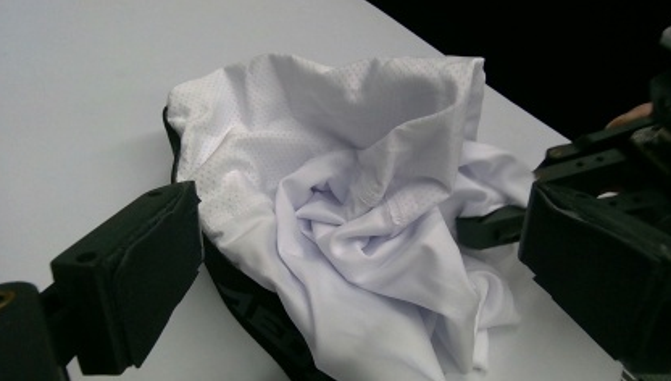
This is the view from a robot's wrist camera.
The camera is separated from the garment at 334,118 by 17.5 cm.
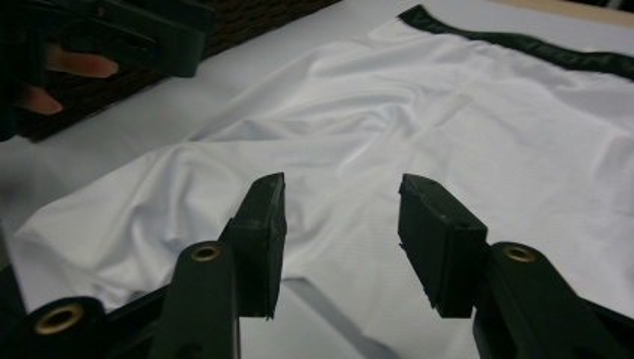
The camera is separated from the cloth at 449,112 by 24.7 cm.
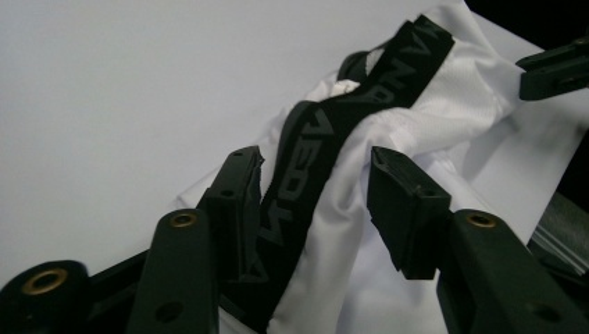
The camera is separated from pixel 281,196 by 13.4 cm.
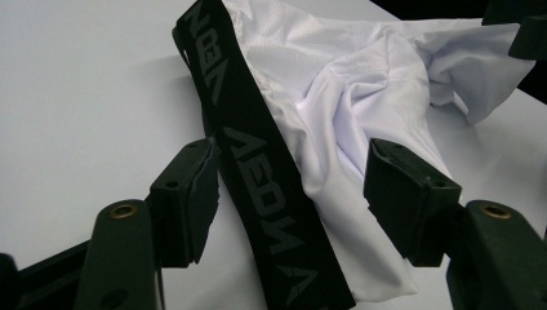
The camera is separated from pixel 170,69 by 21.8 cm.
